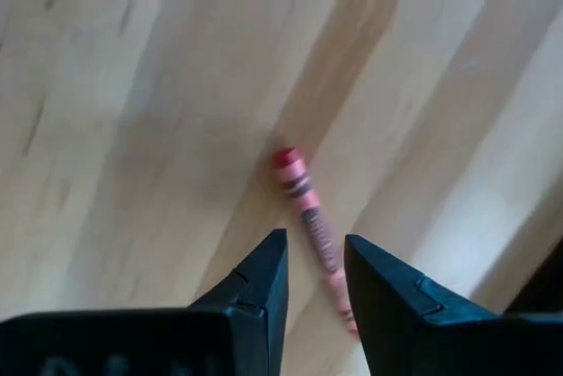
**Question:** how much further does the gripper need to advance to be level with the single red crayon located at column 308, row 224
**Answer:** It's 0.018 meters.

